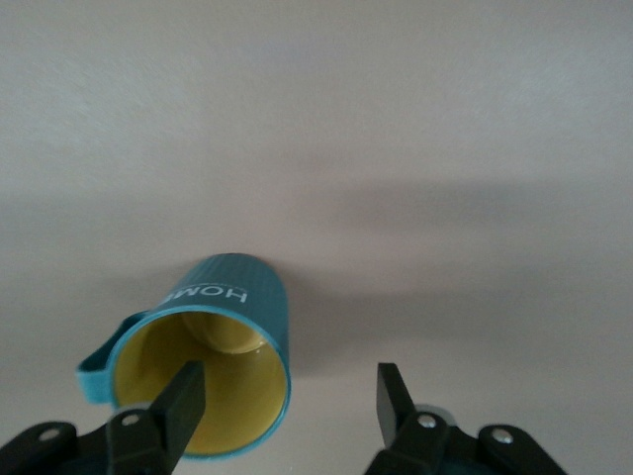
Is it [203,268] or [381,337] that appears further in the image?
[381,337]

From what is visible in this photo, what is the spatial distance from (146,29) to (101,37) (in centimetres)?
2.7

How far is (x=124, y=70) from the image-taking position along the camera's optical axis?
22.8 centimetres

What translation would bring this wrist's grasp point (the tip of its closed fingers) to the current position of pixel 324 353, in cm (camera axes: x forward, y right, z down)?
(11.6, 1.5, 2.4)

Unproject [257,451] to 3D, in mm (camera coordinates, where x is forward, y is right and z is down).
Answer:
(298, -48, 167)

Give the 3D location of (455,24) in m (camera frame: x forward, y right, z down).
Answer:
(0.229, 0.082, -0.130)

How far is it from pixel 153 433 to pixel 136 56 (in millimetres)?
212

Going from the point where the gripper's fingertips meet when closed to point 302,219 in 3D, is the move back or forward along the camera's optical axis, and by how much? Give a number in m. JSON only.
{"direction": "forward", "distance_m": 0.091}

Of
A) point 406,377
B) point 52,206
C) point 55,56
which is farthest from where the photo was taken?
point 406,377

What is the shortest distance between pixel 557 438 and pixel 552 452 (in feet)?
0.04

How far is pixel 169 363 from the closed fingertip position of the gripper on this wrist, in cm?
10.7

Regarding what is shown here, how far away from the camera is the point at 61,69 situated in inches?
8.90

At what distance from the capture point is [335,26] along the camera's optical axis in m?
0.23

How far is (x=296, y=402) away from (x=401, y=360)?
8.5 cm

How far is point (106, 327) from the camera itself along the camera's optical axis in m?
0.27

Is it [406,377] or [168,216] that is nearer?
[168,216]

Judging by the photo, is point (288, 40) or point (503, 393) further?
point (503, 393)

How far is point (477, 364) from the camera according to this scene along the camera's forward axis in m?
0.29

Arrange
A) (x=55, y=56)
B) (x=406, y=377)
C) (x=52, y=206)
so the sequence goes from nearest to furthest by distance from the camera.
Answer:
1. (x=55, y=56)
2. (x=52, y=206)
3. (x=406, y=377)

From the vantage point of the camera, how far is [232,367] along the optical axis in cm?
25.7

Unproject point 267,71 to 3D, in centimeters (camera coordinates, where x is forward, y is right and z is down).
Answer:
(23.1, -3.1, -10.1)

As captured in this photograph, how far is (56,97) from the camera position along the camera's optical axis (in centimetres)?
23.0

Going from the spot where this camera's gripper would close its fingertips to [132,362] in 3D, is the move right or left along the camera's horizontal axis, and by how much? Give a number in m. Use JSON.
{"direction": "left", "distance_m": 0.085}

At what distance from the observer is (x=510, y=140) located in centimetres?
24.8

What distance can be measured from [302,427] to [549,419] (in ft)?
0.65

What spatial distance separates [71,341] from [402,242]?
24.3 cm

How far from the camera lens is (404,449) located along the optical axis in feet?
0.31
